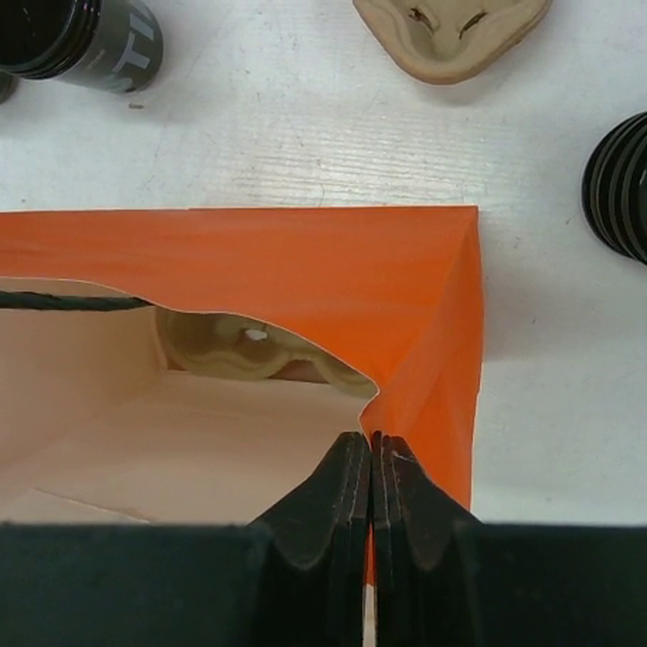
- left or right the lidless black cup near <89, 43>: Left.
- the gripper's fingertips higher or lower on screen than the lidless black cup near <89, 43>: Lower.
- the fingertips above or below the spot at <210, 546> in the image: Above.
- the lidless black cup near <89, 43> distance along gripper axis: 25 centimetres.
